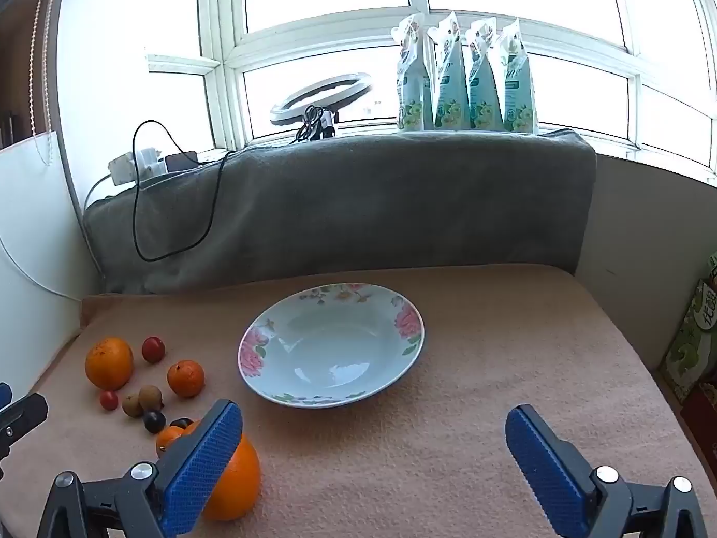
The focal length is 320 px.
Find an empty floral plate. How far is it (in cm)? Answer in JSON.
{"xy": [331, 344], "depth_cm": 32.4}
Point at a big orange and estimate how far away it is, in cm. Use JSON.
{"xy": [237, 481], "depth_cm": 16.4}
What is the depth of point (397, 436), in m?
0.230
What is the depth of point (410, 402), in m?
0.256
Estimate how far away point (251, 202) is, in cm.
35.9
